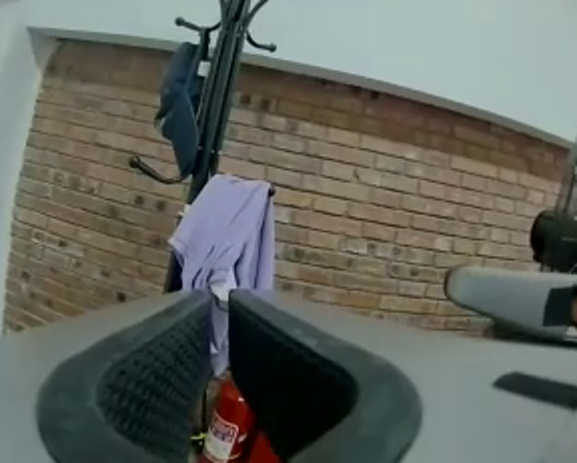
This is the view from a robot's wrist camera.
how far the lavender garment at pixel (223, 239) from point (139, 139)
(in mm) ~646 millimetres
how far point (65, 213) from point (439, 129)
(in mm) ~1375 millimetres
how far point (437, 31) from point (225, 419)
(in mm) ~1428 millimetres
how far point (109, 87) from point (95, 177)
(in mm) ~328 millimetres
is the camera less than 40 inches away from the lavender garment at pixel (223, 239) yes
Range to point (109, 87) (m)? ~0.83 metres
